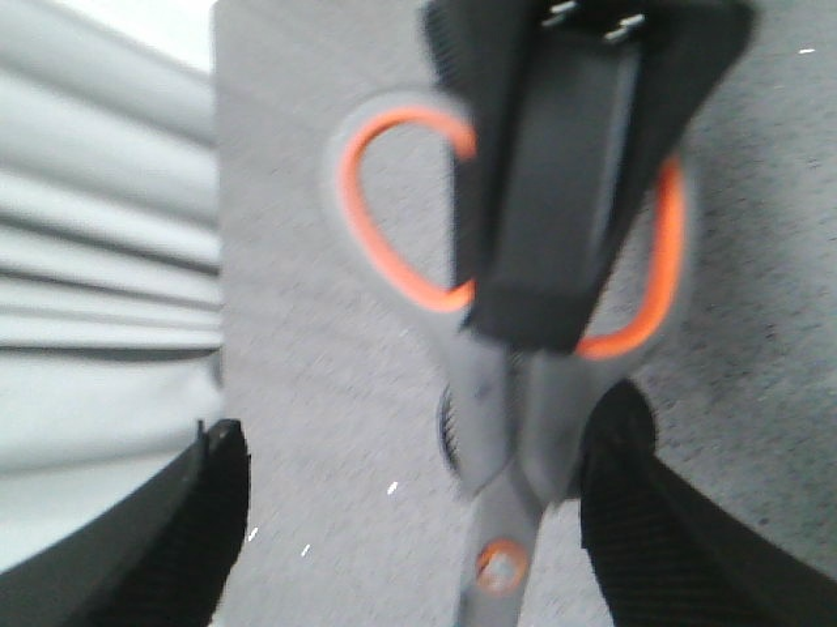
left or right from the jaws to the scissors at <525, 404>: right
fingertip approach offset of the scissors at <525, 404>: 2 centimetres
